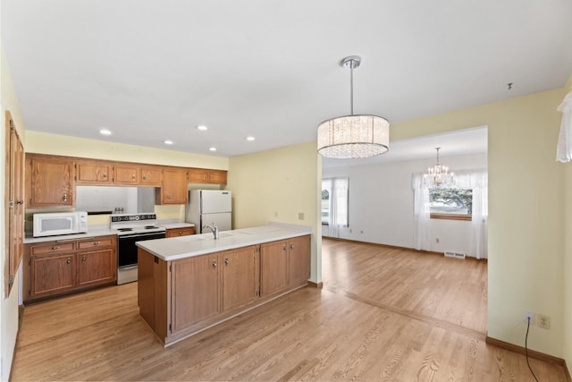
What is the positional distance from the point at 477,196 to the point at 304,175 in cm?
434

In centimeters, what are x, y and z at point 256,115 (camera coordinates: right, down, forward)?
(-33, -86, 278)

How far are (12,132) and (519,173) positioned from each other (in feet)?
13.7

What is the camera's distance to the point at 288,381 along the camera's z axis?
1924mm

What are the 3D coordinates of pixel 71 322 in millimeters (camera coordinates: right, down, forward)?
(-2426, 1489, 2764)

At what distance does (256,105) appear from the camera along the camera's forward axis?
2.46 meters

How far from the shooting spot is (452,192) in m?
6.06

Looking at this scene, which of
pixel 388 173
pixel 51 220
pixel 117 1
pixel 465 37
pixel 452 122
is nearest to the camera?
pixel 117 1

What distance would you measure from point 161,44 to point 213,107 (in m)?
1.05

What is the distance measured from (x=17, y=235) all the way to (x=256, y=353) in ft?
7.51

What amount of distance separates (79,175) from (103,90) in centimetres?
243

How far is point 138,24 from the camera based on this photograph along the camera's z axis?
1313 mm

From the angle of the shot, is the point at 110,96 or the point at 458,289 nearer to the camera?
the point at 110,96

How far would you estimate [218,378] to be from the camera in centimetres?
195

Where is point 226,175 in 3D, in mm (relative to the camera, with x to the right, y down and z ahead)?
(-1384, -354, 5676)

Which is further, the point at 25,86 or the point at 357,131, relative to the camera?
the point at 25,86

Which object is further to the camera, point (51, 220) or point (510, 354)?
point (51, 220)

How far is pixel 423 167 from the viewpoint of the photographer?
6.23 m

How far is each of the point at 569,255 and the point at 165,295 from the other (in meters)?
3.49

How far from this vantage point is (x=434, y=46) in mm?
1492

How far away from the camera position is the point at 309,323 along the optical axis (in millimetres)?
2793

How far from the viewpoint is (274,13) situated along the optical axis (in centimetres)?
124

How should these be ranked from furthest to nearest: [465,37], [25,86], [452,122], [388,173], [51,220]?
[388,173] > [51,220] > [452,122] > [25,86] > [465,37]
